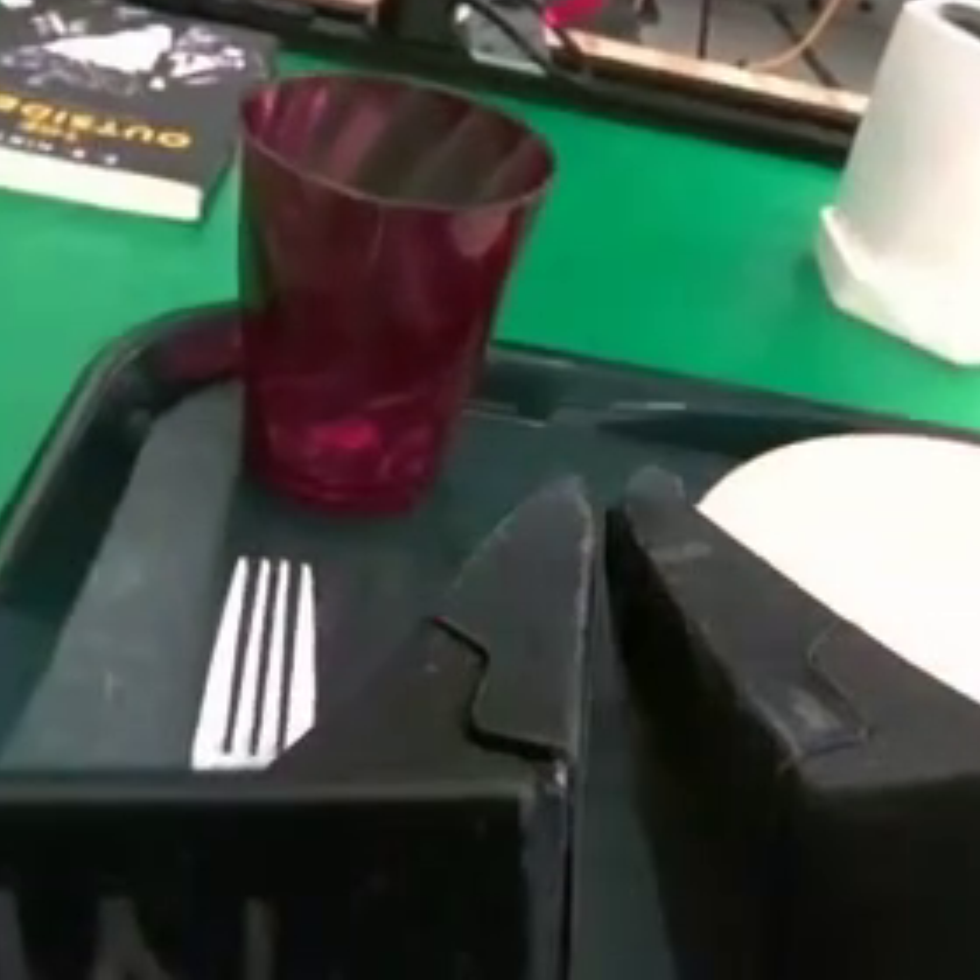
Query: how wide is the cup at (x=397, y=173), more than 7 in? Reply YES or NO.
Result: NO
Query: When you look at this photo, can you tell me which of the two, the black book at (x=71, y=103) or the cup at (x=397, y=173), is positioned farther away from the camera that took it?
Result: black book
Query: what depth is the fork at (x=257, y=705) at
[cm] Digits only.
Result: 28.8
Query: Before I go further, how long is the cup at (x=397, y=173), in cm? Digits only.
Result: 13.1
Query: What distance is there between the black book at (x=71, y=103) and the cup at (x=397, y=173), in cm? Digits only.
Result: 24.8
